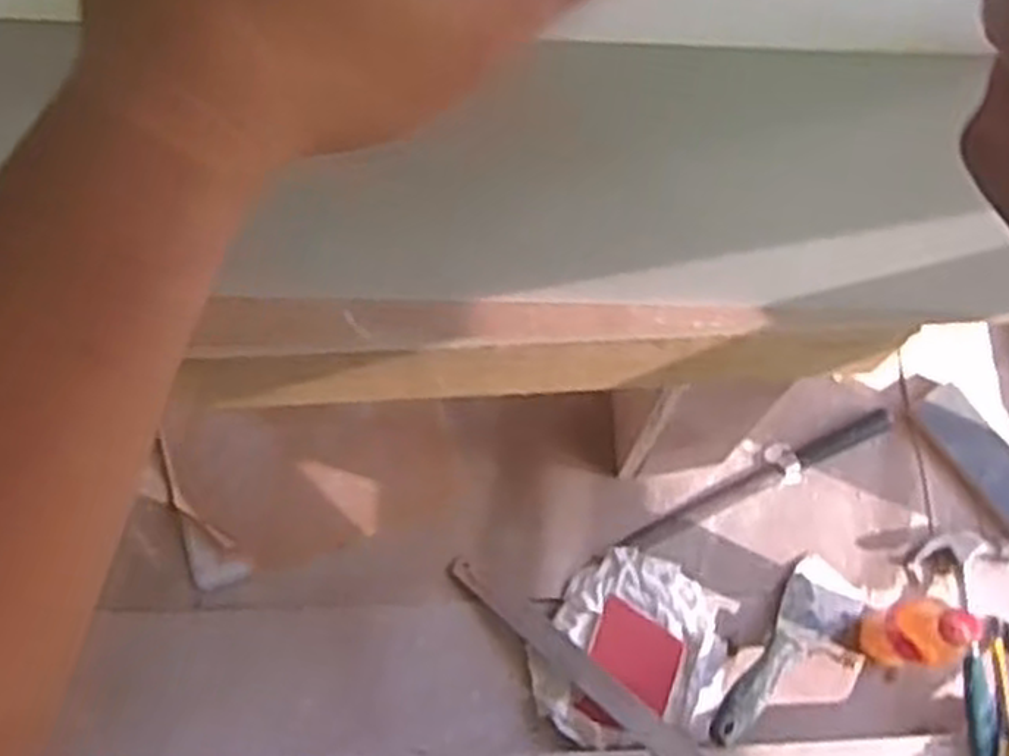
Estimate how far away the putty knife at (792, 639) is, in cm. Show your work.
Edges: (821, 557), (718, 746)
True size across the line of sight ~ 20.0 cm
Size in pixels = sqrt((821 - 718)**2 + (746 - 557)**2) = 215 px
Focal length ~ 1040 px
Distance = focal length * true size / size in pixels = 1040 * 20.0 / 215 = 96.7 cm
